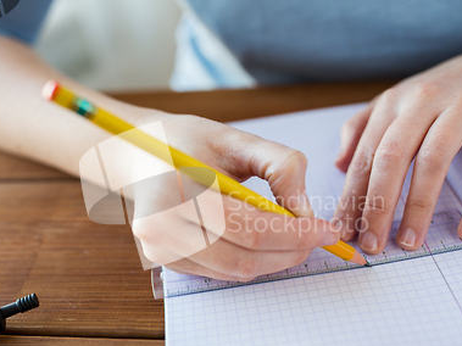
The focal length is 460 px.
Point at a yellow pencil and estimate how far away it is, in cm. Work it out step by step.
Location: (177, 158)
Edge pixels: (45, 85), (365, 261)
Apparent span = sqrt((365 - 45)^2 + (261 - 85)^2) = 365 px
Real span: about 15.0 cm
Distance = focal length * real span / apparent span = 460 * 15.0 / 365 = 18.9 cm
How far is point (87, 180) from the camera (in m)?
0.293
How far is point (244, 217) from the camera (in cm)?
19.8
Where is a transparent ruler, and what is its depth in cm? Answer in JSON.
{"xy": [328, 260], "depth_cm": 23.3}
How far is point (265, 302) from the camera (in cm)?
21.6
